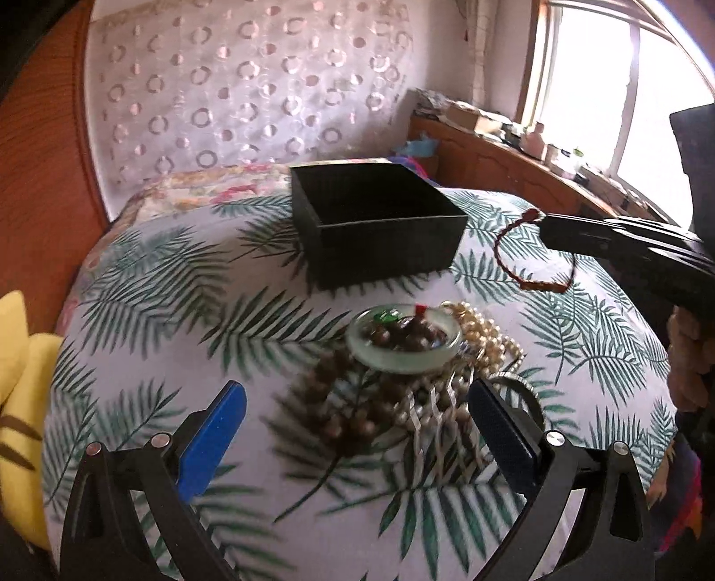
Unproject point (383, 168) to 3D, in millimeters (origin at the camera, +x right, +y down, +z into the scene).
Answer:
(29, -149, 276)

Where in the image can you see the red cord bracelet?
[532,255]

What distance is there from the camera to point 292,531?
3.79 inches

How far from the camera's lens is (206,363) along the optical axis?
0.156m

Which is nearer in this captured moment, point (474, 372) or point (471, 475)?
point (471, 475)

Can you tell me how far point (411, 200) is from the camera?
27.5 centimetres

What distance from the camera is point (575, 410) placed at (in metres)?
0.148

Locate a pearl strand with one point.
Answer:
(487, 335)

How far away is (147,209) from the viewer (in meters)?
0.781

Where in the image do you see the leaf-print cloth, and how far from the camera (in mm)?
[157,322], 171 mm

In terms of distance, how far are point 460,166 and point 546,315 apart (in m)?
1.702

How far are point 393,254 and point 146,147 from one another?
82.82 inches

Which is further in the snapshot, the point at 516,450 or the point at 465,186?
the point at 465,186

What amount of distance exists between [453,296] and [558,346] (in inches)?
4.30

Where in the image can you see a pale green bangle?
[402,344]

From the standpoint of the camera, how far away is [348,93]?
1.560 meters

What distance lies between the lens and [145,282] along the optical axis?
199 millimetres

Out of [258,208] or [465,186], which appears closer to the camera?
[258,208]

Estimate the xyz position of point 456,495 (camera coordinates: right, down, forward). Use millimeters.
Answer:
(53, 102, 114)

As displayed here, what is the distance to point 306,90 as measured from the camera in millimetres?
1468

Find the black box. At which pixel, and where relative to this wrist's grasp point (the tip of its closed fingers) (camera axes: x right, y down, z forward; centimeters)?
(376, 224), offset (1.3, -8.9, 5.0)

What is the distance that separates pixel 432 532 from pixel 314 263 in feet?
0.647
